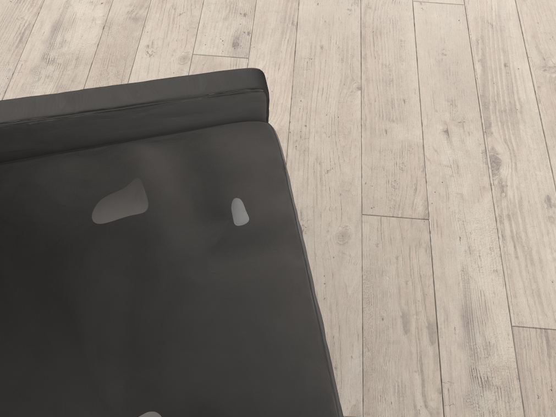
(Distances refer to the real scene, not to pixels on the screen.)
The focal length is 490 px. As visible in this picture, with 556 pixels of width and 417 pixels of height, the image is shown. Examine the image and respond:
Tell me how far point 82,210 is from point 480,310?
3.75ft

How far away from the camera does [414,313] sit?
1.46 metres

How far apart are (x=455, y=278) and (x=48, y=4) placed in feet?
6.11

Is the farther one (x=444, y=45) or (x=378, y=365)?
(x=444, y=45)

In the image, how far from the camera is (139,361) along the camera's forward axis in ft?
2.94

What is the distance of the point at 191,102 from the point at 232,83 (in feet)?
0.33

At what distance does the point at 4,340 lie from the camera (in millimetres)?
922

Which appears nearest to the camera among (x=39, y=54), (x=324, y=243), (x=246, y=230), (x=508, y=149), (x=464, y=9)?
(x=246, y=230)

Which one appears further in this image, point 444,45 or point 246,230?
point 444,45

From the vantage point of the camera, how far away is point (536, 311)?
147 centimetres

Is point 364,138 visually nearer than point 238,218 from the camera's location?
No

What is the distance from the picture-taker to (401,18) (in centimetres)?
193

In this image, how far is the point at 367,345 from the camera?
1.42 meters

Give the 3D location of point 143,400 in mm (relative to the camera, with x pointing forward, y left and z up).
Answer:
(867, 232, -329)

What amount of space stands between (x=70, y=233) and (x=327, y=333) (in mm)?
778

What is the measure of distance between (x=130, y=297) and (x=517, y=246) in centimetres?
120

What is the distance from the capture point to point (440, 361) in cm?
141

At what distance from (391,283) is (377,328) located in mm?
143

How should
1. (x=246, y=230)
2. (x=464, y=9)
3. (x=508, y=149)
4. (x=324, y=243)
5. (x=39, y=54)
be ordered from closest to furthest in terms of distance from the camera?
(x=246, y=230) < (x=324, y=243) < (x=508, y=149) < (x=39, y=54) < (x=464, y=9)

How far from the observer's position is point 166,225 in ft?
3.26

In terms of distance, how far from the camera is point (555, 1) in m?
1.99

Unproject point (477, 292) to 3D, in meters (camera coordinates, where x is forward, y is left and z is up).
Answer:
(1.49, -0.60, -0.25)

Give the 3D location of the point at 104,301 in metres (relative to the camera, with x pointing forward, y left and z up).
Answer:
(0.94, 0.33, -0.18)
